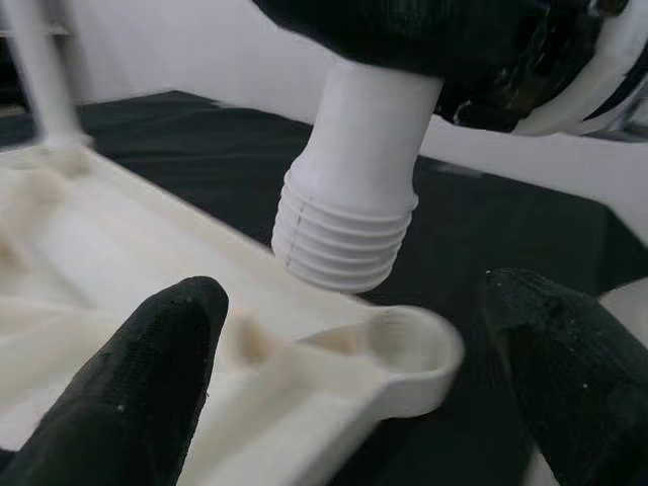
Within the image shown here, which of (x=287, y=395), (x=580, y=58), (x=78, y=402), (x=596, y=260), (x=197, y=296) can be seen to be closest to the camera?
(x=78, y=402)

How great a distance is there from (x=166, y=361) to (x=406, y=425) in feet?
0.667

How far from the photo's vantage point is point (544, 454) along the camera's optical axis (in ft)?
0.239

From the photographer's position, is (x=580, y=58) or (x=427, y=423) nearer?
(x=580, y=58)

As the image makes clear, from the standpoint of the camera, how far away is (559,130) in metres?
0.152

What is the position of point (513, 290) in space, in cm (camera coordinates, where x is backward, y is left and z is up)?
(-8.8, -4.0, -1.0)

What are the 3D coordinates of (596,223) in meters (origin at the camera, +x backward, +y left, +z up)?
(-0.499, -0.327, 0.023)

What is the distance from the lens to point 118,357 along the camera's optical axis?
2.57 inches

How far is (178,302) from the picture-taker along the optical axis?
0.262ft

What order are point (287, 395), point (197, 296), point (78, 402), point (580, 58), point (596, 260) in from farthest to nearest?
1. point (596, 260)
2. point (287, 395)
3. point (580, 58)
4. point (197, 296)
5. point (78, 402)

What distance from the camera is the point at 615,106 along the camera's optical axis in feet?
0.484

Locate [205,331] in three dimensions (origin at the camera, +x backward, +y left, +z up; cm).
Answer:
(-8.3, 2.5, -1.8)

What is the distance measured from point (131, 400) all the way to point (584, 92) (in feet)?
0.507

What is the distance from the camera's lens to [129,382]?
2.44 inches

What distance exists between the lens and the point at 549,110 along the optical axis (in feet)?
0.467

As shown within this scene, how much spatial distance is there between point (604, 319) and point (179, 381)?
7.4cm

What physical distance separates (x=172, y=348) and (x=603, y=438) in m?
0.070

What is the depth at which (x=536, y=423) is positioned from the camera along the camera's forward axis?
7.5 centimetres

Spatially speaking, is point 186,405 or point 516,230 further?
point 516,230

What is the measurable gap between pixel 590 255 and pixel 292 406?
0.371 m

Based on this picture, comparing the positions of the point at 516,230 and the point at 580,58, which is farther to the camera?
the point at 516,230

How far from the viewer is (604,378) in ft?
0.208

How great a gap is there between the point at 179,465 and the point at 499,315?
6.9cm
